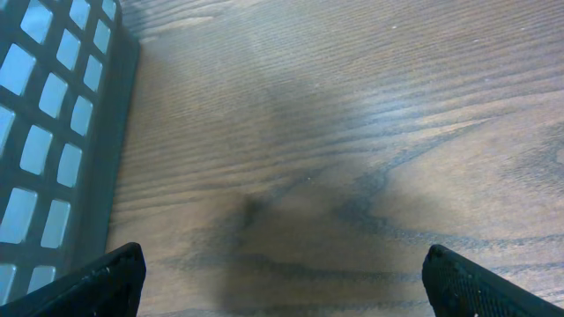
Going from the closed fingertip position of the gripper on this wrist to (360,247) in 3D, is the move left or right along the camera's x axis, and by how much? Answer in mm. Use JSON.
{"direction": "right", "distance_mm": 47}

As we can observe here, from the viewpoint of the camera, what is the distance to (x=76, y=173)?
0.587 feet

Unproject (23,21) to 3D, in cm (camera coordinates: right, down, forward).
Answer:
(-15.2, -8.0, 16.5)

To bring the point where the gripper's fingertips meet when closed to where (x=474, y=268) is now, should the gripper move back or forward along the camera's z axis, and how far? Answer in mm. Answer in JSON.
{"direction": "back", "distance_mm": 22}

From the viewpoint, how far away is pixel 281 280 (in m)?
0.174

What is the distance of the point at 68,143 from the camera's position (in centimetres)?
18.1

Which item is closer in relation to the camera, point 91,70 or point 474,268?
point 474,268

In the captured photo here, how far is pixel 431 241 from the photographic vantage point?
16.4cm

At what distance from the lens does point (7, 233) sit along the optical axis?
0.450 ft

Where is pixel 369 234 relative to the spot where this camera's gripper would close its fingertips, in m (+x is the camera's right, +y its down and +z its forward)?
(0.053, 0.012, 0.077)

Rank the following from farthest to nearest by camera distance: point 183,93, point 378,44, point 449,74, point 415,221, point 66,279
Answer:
point 183,93, point 378,44, point 449,74, point 415,221, point 66,279

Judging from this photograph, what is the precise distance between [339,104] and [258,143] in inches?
2.61

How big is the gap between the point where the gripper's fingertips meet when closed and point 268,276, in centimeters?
9.0

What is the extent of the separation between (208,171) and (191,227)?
4.2 cm

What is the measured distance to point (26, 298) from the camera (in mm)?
61

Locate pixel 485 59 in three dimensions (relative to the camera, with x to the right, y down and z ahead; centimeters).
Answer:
(14.1, -7.0, 19.8)

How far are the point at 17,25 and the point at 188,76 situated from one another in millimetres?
116

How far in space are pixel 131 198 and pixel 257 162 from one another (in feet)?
0.334

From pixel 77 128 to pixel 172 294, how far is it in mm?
126

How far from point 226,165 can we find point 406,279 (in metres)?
0.138

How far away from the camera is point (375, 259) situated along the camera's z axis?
16.7 cm

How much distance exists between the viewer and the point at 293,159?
7.93 inches

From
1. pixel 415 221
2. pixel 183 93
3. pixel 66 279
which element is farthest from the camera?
pixel 183 93

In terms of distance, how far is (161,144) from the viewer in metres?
0.230

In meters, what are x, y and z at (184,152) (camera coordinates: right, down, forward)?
(-0.077, -0.005, 0.223)

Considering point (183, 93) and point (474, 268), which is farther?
point (183, 93)

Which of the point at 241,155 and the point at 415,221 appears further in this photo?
the point at 241,155
